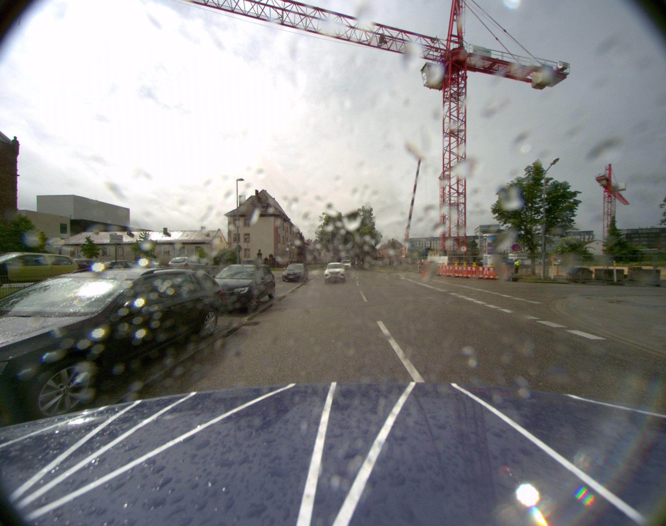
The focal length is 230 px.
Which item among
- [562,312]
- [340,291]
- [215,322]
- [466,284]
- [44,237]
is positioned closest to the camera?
[215,322]

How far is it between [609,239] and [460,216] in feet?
107

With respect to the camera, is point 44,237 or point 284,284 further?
point 44,237

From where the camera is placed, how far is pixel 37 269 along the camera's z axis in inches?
380

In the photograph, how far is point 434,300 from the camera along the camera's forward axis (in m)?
9.25

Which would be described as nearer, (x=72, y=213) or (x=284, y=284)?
(x=284, y=284)

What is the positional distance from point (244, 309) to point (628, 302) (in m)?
14.4

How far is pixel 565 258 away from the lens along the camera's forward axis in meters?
48.1

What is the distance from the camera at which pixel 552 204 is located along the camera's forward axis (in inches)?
717

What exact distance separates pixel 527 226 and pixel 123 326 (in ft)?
81.1

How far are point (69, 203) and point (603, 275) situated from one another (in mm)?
113711

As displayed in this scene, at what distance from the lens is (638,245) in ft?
131

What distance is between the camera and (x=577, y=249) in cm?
4680

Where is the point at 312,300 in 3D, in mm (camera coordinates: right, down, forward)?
(-956, 1545, 10220)

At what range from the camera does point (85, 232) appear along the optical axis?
56156 mm

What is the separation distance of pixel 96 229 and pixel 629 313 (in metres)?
82.4

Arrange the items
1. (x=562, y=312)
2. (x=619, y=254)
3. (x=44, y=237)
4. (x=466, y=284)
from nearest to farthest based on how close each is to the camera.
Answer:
(x=562, y=312) → (x=466, y=284) → (x=44, y=237) → (x=619, y=254)

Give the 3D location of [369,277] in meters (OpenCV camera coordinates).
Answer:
(3.38, 1.15, 22.35)

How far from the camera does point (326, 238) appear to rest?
190 feet

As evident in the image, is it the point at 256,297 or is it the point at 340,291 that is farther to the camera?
the point at 340,291

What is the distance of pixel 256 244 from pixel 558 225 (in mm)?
47358

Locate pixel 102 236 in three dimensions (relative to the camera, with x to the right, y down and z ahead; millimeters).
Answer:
(-54253, -6764, 54754)

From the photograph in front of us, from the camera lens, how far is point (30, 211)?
54.0 m
